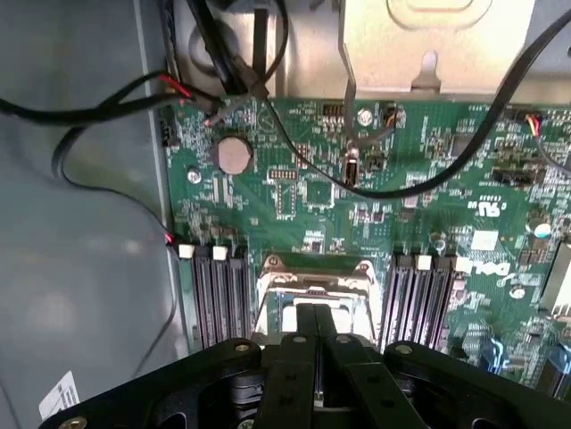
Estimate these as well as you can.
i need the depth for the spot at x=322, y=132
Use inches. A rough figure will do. 7
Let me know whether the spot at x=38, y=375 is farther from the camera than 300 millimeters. No.
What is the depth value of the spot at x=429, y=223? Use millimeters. 201
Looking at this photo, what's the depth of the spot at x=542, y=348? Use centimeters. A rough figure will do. 23
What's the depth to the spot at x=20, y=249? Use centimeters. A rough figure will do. 11
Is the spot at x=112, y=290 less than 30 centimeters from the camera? Yes.
